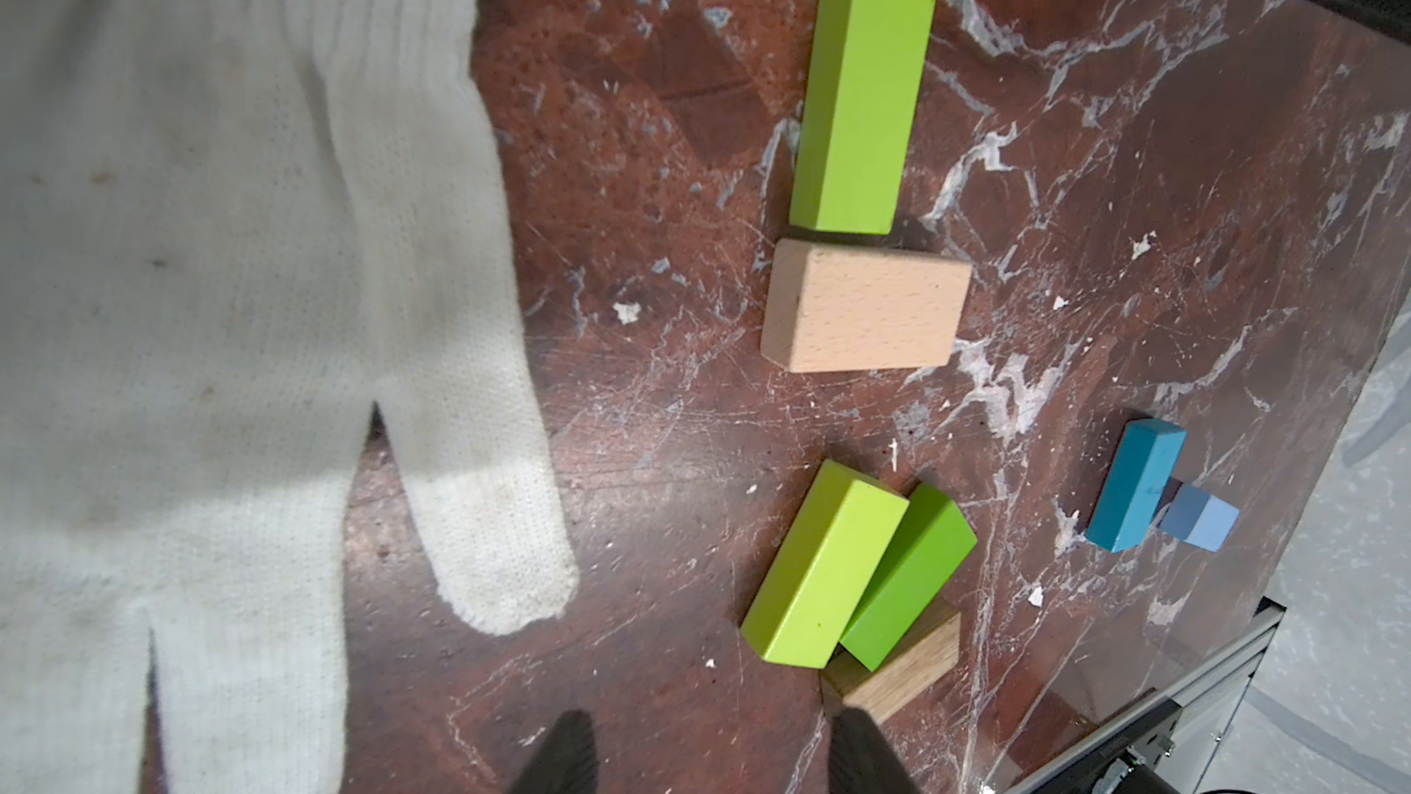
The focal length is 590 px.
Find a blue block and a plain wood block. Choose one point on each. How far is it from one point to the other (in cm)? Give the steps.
Blue block: at (1152, 443), depth ≈ 27.1 cm
Plain wood block: at (866, 307), depth ≈ 15.3 cm
Offset across the image ≈ 16.7 cm
Depth offset = 27.1 - 15.3 = 11.8 cm
Distance = sqrt(offset across the image^2 + depth offset^2) = sqrt(16.7^2 + 11.8^2) = 20.4 cm
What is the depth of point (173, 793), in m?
0.118
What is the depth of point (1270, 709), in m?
0.607
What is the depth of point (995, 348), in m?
0.210
